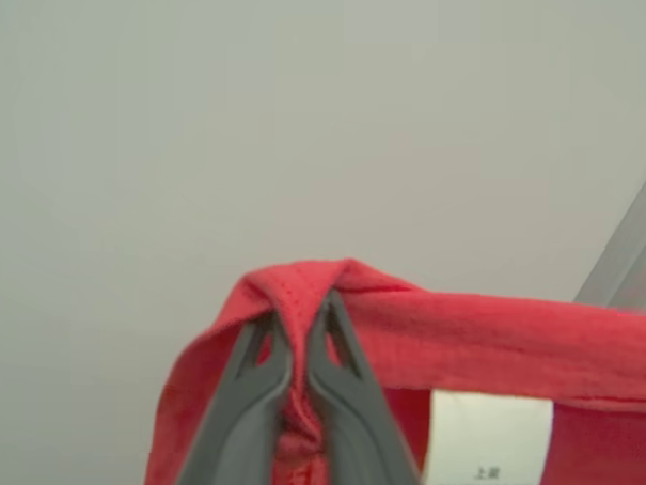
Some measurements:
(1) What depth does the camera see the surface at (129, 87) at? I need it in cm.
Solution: About 26.0 centimeters
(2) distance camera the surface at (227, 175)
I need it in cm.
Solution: About 28.2 centimeters
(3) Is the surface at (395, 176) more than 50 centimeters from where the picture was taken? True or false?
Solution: False
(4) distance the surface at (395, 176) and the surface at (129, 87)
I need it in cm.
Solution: About 14.9 centimeters
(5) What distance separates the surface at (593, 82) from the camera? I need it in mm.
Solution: About 305 millimeters
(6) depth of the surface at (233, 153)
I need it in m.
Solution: About 0.279 meters
